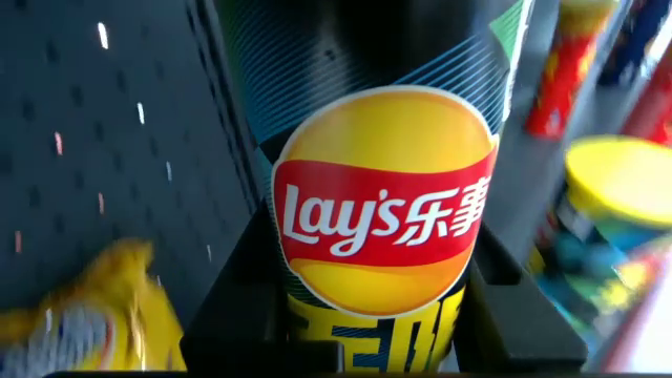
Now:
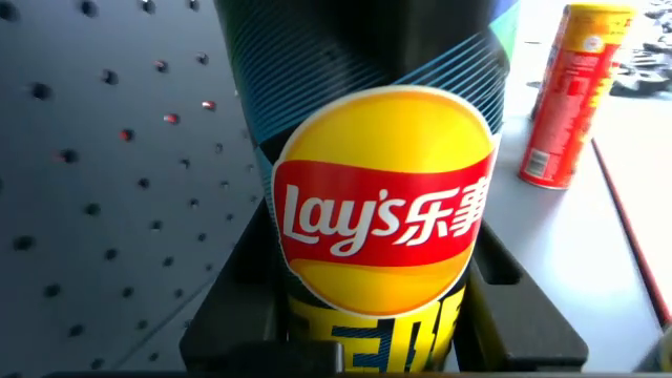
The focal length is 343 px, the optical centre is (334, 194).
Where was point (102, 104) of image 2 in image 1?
hidden
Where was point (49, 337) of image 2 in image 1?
hidden
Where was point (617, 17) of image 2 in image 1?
out of view
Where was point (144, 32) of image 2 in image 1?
hidden
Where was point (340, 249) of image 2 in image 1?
moved
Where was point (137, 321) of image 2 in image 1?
hidden
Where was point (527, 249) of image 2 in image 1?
hidden
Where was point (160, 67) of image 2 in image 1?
hidden
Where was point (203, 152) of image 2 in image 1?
hidden
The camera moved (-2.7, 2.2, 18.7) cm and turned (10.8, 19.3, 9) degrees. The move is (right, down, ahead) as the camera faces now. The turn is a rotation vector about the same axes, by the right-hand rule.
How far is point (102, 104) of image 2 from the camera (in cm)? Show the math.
Match in image 1: hidden, so can't triangulate
Estimated depth ≈ 15.2 cm
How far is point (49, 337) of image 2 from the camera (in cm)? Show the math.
Match in image 1: hidden, so can't triangulate
Estimated depth ≈ 15.3 cm
